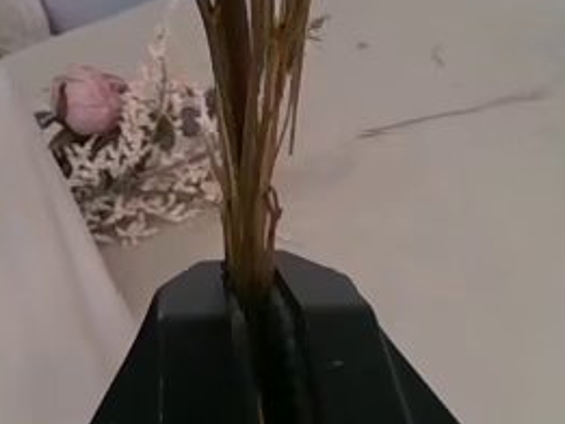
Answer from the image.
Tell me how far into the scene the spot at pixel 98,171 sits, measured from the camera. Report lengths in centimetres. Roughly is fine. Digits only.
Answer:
44
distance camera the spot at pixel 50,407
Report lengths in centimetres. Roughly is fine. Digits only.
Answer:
31
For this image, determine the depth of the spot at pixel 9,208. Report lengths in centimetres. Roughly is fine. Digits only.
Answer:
29
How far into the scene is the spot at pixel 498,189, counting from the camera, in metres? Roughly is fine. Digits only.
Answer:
0.46
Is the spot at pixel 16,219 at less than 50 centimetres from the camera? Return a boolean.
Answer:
True
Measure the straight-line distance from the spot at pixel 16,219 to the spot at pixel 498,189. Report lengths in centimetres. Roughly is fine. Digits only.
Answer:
26
